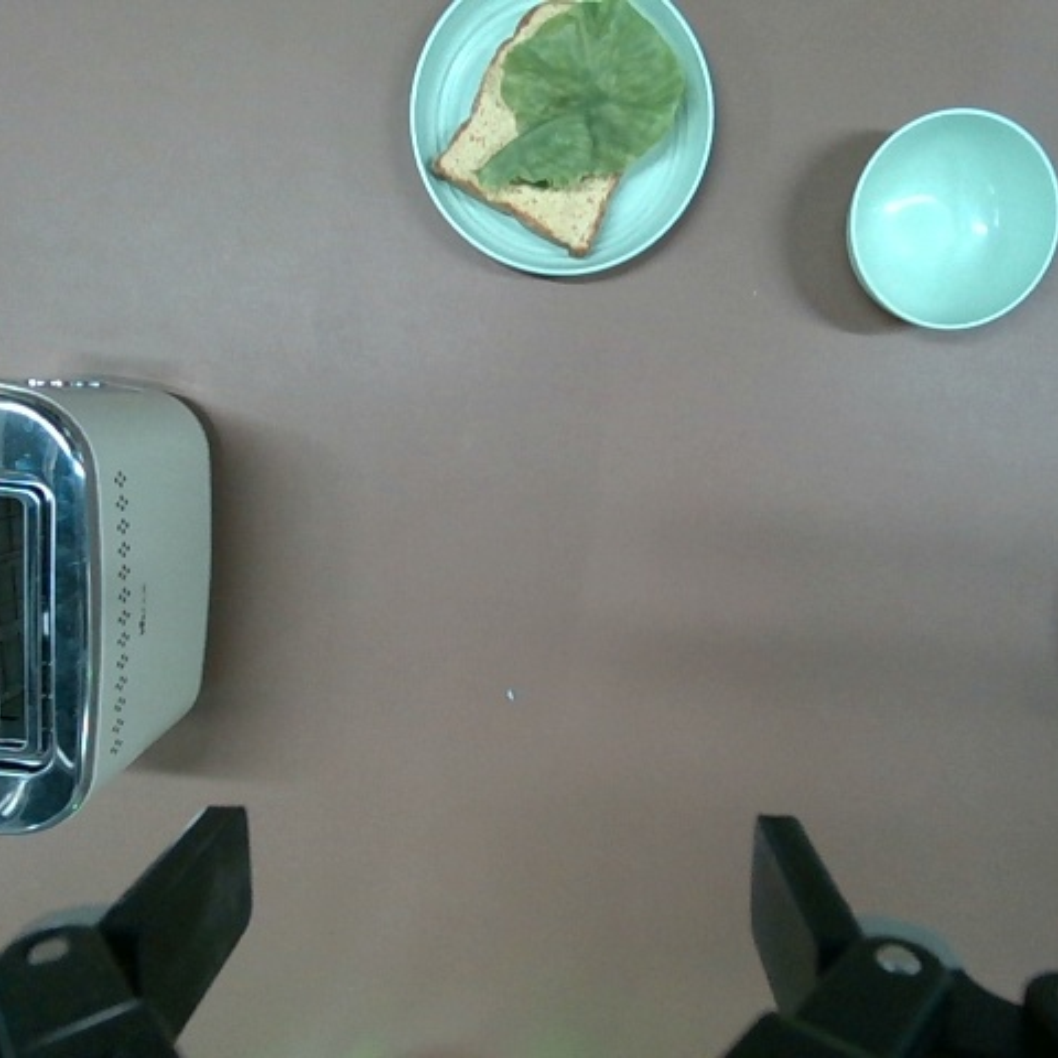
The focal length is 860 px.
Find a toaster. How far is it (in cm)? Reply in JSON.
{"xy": [56, 494], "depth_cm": 43.9}
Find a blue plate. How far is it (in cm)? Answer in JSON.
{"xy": [653, 197], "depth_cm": 57.6}
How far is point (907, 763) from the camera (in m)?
0.65
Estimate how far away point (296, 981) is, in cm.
68.1
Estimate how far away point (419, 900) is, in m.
0.67
